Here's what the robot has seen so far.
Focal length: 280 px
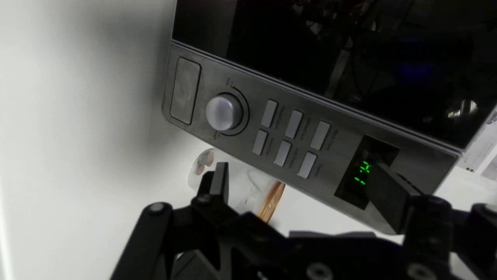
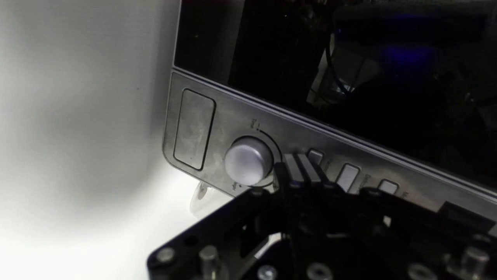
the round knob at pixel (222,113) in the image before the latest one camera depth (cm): 23.7
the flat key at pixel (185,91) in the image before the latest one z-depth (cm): 26.2
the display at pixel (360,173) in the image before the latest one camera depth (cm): 20.5
